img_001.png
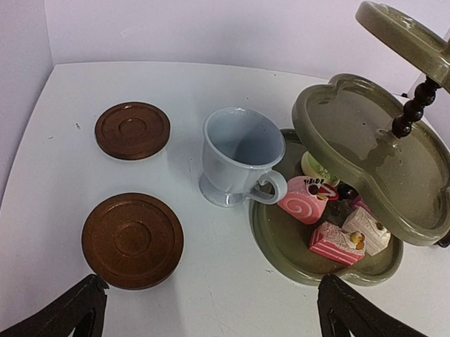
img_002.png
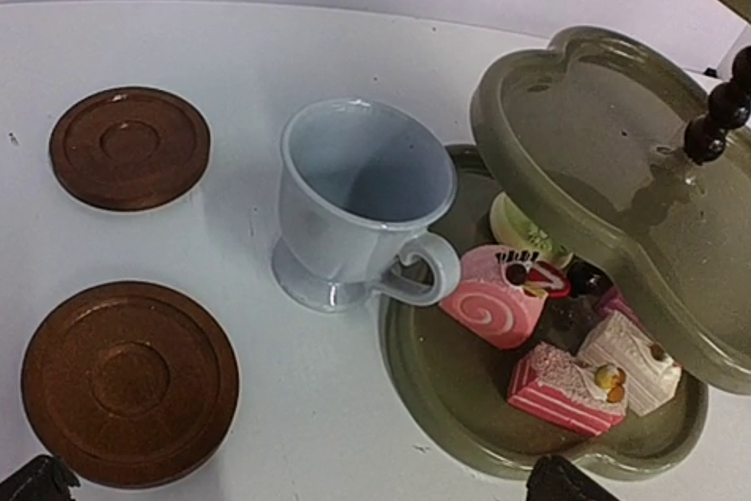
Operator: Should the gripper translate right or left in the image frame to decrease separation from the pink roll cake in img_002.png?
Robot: right
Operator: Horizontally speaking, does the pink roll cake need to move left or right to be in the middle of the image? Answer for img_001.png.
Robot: left
